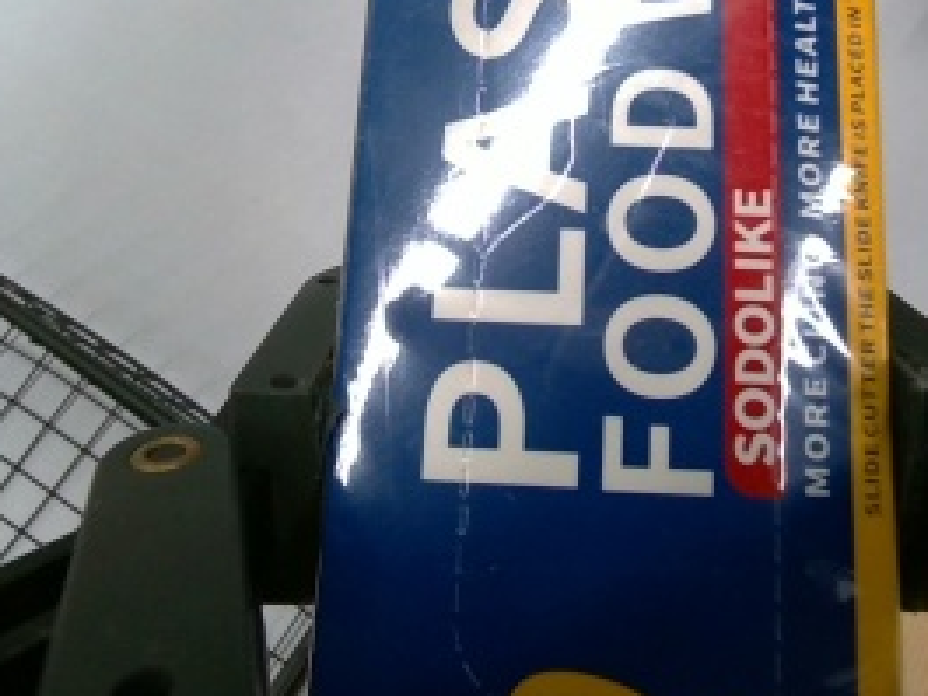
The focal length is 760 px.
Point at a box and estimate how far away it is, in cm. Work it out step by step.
Location: (607, 512)
Endpoints: (344, 304), (884, 304)
Apparent span = 884 - 344 = 540 px
True span ≈ 5.5 cm
Depth = focal length × true span / apparent span = 760 × 5.5 / 540 = 7.7 cm
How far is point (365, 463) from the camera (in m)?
0.075
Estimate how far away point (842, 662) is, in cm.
6.9
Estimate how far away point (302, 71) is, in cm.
25.2
